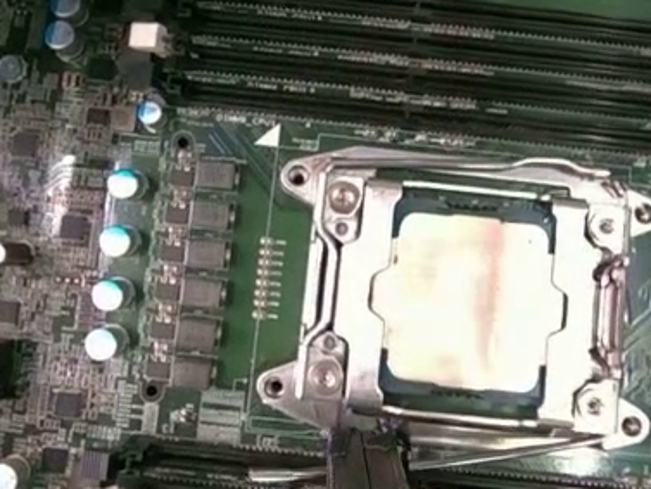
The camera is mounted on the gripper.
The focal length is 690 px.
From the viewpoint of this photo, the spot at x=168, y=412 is 19 centimetres away.
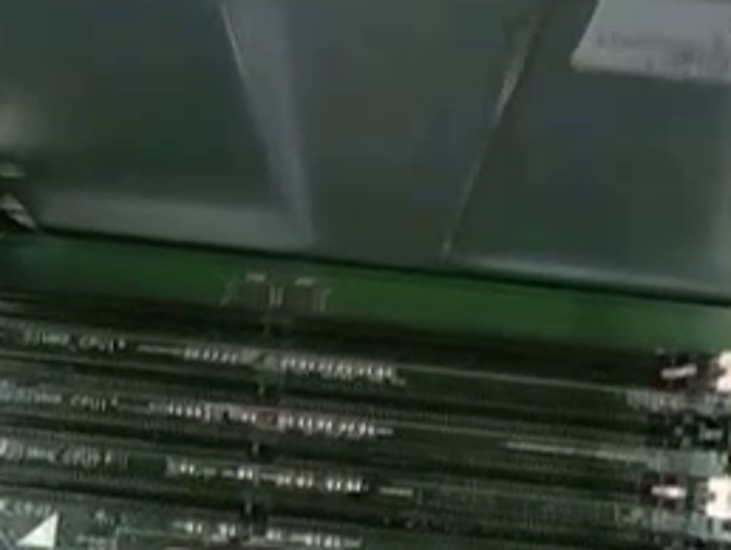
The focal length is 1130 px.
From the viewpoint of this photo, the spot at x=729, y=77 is 10 centimetres away.
